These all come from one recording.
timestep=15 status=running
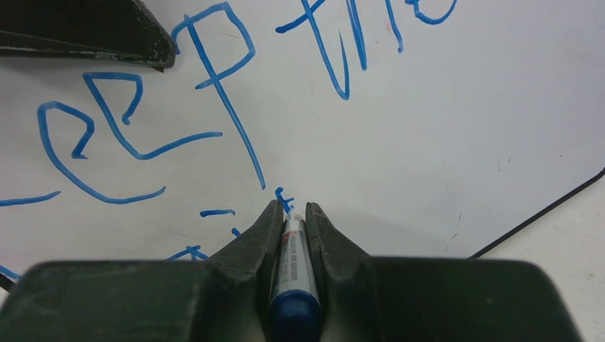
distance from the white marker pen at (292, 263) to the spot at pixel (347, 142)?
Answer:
11.7 centimetres
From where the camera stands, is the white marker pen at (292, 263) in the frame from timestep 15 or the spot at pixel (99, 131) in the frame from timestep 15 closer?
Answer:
The white marker pen at (292, 263) in the frame from timestep 15
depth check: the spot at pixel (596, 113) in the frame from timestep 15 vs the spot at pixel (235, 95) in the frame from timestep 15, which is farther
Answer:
The spot at pixel (596, 113) in the frame from timestep 15
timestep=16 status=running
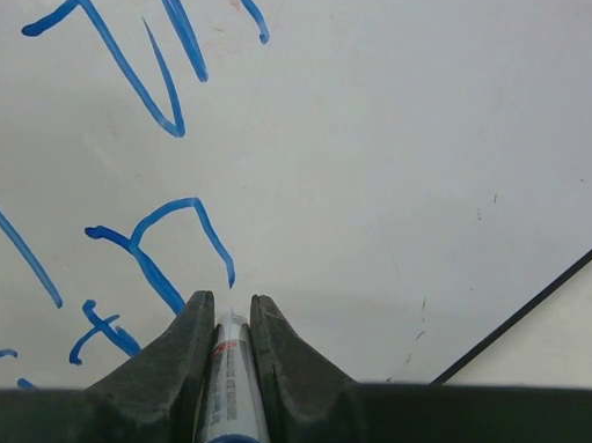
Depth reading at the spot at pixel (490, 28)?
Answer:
20.2 centimetres
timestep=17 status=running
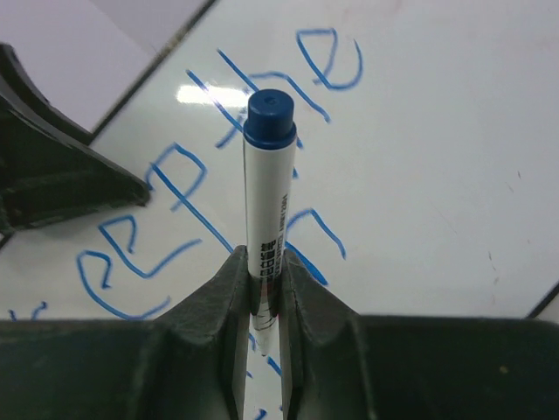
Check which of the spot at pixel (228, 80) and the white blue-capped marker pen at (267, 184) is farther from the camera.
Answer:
The spot at pixel (228, 80)
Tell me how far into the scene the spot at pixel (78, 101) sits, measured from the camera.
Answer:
26.5 centimetres
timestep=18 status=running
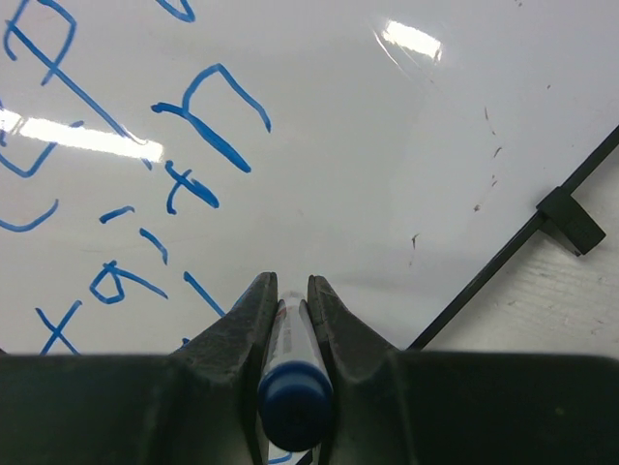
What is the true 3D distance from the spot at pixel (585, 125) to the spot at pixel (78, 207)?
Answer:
24.4 centimetres
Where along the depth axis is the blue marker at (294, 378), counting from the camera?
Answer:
6.8 centimetres
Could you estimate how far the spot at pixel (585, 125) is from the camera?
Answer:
18.3 centimetres
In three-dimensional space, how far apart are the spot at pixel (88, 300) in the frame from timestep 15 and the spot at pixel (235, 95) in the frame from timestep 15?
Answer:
14.4 centimetres
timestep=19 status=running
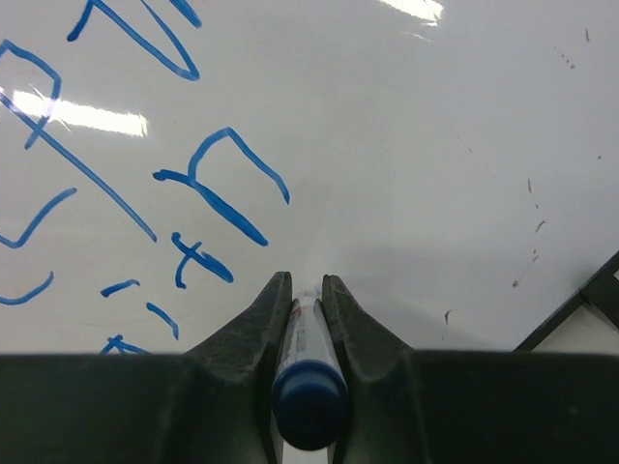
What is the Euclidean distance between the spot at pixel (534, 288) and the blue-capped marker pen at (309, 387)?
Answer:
14.1 centimetres
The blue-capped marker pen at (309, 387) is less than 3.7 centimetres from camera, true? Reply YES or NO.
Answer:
NO
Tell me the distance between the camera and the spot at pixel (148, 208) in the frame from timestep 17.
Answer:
24.4 centimetres
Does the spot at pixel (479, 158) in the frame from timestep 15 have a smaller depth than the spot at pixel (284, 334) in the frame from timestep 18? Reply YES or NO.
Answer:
NO
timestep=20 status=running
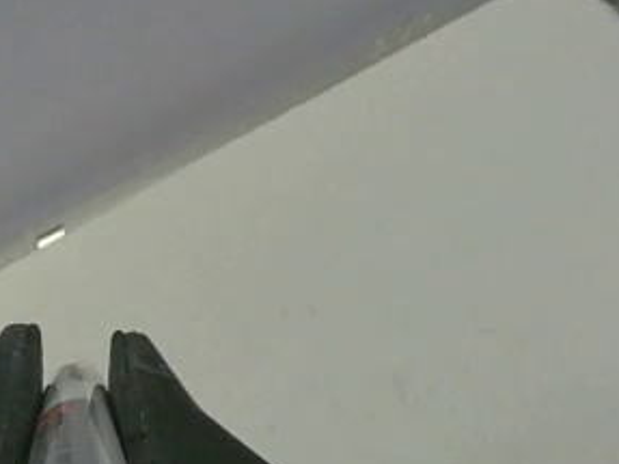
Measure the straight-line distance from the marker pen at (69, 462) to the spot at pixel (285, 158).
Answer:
59.2 centimetres
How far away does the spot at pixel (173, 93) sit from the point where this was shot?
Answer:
71.9 centimetres
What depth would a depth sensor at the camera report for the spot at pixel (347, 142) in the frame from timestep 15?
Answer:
19.2 centimetres
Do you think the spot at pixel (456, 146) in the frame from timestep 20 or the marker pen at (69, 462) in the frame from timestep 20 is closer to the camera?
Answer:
The marker pen at (69, 462) in the frame from timestep 20
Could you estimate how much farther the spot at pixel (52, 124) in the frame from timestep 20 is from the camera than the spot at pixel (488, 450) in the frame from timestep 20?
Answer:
19.5 centimetres
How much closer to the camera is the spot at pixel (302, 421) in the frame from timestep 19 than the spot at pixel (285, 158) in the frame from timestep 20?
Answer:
60.9 centimetres
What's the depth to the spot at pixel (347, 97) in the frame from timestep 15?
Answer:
18.2 centimetres
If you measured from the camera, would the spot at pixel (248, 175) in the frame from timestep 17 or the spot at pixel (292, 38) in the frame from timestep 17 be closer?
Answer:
The spot at pixel (248, 175) in the frame from timestep 17
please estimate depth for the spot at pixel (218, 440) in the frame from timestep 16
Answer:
6.6 centimetres
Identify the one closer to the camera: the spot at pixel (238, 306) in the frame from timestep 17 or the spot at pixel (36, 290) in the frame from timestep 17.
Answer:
The spot at pixel (238, 306) in the frame from timestep 17
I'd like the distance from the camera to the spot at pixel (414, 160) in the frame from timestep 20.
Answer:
63.7 centimetres
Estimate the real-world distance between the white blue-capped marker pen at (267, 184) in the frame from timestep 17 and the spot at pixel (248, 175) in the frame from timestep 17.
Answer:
0.5 centimetres
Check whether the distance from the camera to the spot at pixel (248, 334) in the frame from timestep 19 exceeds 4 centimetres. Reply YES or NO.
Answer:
YES
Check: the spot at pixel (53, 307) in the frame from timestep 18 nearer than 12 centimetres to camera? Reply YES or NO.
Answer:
NO
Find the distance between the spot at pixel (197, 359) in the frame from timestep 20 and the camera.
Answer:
59.2 centimetres
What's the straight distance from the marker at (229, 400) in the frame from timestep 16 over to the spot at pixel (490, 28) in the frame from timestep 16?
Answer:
17.9 centimetres
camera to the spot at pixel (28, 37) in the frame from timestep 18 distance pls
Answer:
20.1 centimetres
